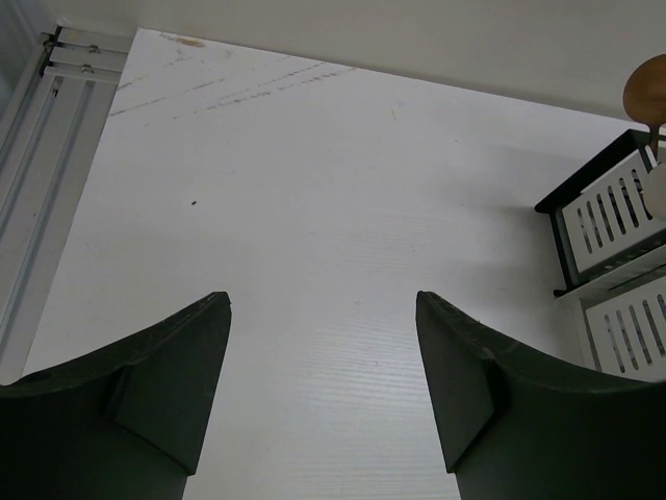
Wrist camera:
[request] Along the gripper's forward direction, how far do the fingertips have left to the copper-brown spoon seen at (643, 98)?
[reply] ~216 mm
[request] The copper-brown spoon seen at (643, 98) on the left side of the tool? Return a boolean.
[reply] false
